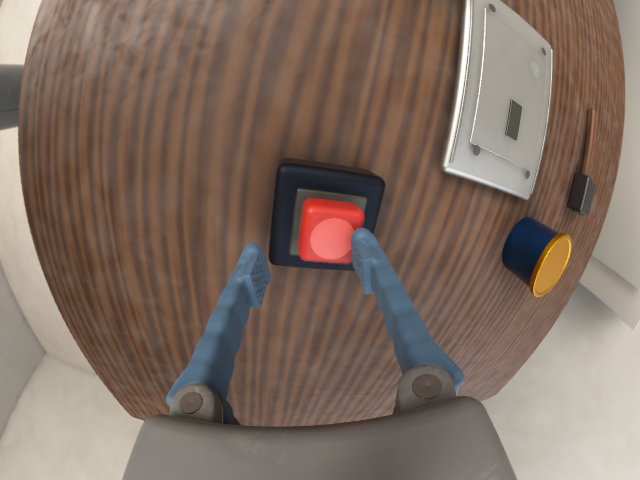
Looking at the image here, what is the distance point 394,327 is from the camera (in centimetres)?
9.8

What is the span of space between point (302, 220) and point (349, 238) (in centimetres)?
3.6

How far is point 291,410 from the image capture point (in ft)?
1.365

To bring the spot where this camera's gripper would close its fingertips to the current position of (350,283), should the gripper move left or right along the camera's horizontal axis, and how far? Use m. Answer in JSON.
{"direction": "right", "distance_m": 0.044}

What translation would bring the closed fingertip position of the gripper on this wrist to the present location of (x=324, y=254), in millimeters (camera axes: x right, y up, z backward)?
(11, 2, 0)

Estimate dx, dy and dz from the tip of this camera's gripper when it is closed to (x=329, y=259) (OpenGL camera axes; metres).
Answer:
(0.015, -0.002, -0.004)

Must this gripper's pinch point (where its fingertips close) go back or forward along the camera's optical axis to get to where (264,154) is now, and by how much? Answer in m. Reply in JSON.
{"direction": "forward", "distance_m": 0.035}

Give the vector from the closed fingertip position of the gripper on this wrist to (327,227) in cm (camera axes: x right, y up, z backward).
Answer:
(1.3, 2.1, 0.9)

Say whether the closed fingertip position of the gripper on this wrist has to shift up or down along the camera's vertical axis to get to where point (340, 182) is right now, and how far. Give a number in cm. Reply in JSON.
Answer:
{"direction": "up", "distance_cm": 5.6}

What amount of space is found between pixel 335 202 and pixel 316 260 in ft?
0.148

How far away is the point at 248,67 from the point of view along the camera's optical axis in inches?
6.83

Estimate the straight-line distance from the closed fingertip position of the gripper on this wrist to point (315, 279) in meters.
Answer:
0.106

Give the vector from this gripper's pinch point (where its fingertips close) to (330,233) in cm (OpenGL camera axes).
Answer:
(1.5, 1.7, 0.7)

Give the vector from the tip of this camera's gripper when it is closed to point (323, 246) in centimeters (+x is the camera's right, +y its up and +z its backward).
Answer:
(1.0, 0.8, 0.3)

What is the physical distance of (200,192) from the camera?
0.711 feet

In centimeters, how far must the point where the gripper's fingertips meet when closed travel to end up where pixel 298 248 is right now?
1.3

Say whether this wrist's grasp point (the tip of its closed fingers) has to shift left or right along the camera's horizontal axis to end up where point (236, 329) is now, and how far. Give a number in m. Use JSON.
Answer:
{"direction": "left", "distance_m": 0.035}

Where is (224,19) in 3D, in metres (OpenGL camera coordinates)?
(-0.088, 0.202, -0.147)

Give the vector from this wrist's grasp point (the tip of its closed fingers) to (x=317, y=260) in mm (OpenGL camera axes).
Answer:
(6, -3, -3)

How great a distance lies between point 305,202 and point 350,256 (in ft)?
0.171
